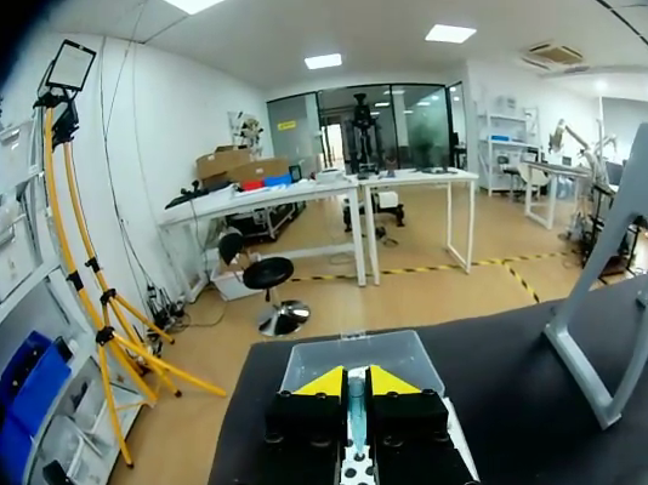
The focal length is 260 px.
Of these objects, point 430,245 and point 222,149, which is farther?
point 222,149

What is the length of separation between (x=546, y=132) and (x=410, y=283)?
4528mm

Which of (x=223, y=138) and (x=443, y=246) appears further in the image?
(x=223, y=138)

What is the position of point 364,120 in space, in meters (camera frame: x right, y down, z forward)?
(0.418, -1.389, 2.660)

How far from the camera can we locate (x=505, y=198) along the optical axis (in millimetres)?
3450

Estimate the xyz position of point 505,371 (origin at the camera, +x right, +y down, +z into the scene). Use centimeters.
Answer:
(19.4, 13.6, 20.1)

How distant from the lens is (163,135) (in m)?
2.103

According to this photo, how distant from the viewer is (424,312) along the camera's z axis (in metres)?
1.448

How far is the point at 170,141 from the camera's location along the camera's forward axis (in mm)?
2227

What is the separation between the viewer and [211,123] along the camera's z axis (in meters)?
3.021

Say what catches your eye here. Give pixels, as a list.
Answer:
- clear plastic box (354,347)

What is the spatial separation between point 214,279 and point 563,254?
3.110 meters

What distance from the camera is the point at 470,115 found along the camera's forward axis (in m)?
3.758

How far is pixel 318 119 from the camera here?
5.251 metres

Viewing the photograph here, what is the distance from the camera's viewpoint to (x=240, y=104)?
12.850 feet

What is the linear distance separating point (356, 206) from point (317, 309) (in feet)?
2.378

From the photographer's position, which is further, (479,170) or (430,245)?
(479,170)

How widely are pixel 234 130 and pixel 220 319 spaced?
3115 mm
